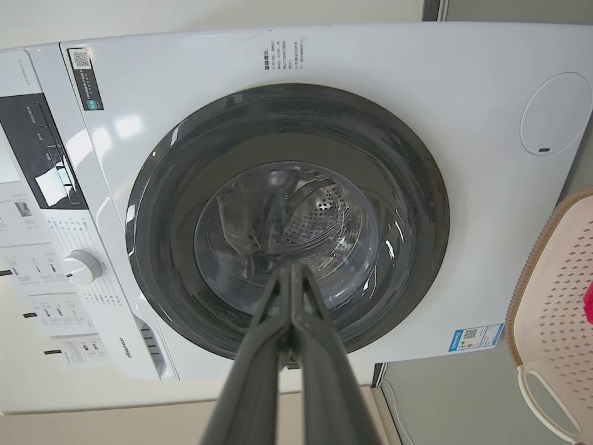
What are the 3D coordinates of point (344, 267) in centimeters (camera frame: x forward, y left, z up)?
(54.0, -8.3, -8.0)

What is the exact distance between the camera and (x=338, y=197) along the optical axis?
0.471 meters

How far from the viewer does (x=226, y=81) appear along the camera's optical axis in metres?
0.346

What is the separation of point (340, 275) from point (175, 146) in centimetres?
34.2

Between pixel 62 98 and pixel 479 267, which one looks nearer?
pixel 62 98

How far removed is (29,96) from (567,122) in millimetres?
674

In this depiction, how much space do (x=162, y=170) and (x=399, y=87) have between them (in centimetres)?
30.4

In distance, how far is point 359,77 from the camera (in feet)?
1.150

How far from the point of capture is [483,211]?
45.8 cm

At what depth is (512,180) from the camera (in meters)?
0.435

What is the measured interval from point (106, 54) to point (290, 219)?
0.318m

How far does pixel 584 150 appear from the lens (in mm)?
419

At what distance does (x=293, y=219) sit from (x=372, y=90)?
219 mm

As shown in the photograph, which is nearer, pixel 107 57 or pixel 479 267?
pixel 107 57

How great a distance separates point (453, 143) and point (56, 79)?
19.45 inches

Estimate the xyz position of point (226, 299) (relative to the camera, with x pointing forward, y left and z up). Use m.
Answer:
(0.522, 0.119, -0.132)

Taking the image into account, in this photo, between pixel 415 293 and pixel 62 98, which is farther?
pixel 415 293

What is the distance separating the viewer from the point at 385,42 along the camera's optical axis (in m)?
0.338

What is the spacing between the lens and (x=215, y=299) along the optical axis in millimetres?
512

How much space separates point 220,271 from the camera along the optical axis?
19.72 inches

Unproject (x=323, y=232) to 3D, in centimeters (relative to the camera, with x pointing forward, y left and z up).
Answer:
(50.6, -4.4, -1.7)
